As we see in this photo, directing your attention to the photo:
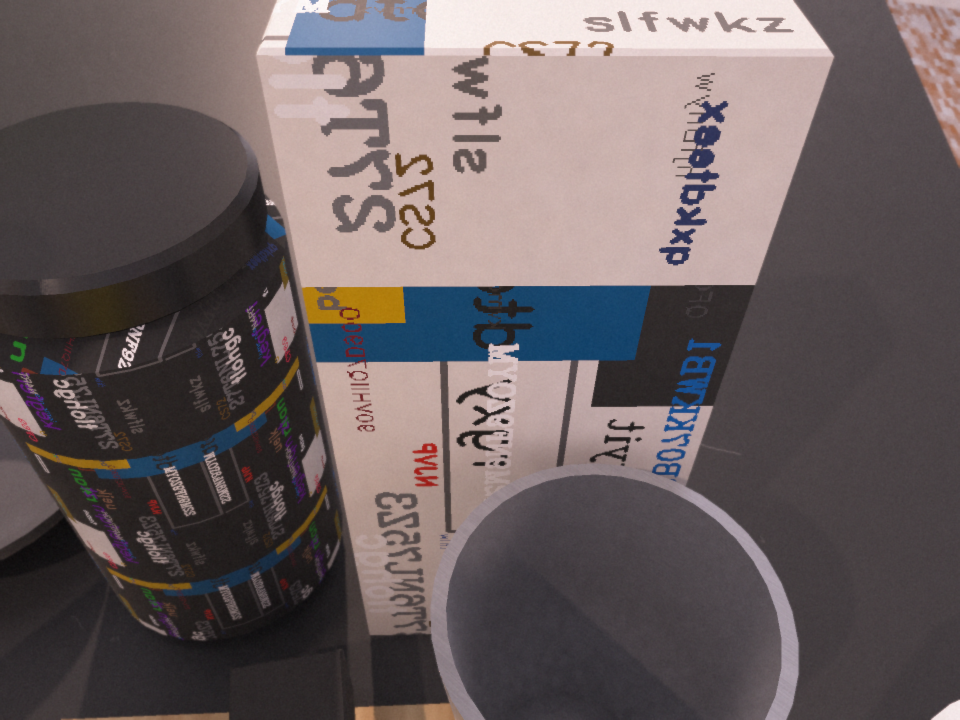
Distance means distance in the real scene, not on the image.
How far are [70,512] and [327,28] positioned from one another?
14.5 cm

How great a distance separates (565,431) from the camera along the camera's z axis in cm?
17.7

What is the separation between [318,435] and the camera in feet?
0.742

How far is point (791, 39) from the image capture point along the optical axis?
0.118 m

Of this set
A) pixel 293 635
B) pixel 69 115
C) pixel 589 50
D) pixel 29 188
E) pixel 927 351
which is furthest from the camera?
pixel 927 351

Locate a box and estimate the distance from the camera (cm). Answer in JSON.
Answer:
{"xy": [523, 238], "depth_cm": 13.8}

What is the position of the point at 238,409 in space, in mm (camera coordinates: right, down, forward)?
(-56, 11, 182)

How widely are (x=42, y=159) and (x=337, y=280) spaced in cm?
8.1

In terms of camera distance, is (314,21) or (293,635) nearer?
(314,21)

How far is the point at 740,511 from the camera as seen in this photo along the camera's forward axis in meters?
0.283

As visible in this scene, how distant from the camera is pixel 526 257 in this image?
0.141 metres

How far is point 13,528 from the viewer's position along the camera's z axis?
0.884ft

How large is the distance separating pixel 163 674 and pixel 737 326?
198 millimetres

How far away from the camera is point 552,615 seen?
20.6cm

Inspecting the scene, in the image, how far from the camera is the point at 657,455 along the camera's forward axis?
0.605 feet

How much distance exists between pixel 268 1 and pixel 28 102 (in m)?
0.195

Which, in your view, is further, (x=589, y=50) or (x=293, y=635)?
(x=293, y=635)

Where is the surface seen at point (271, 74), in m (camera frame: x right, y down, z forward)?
(-0.031, -0.042, 0.116)
